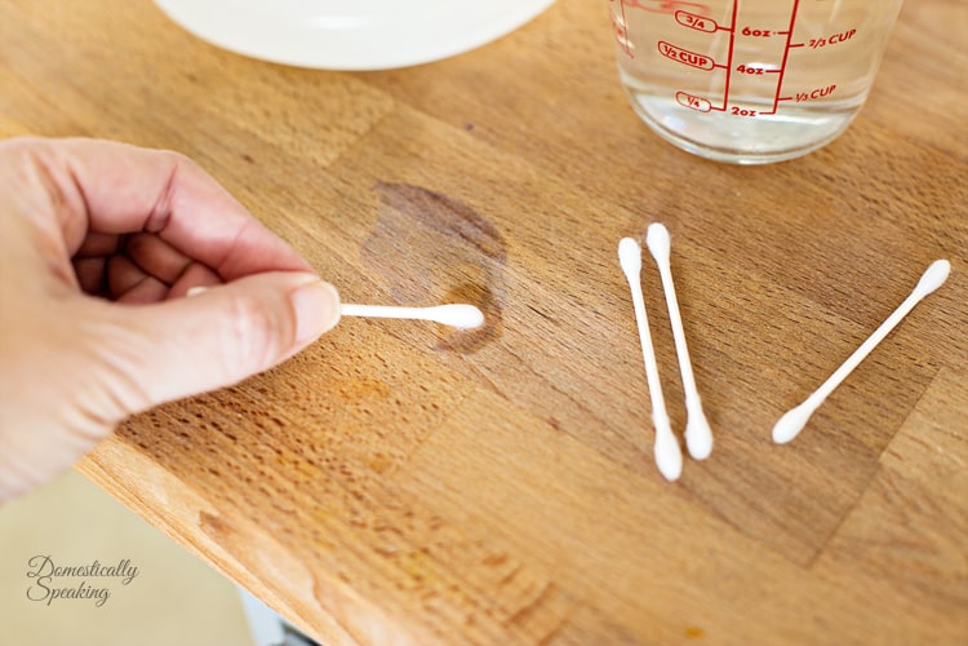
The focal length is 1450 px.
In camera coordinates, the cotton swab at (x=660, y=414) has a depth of 39.2 cm.
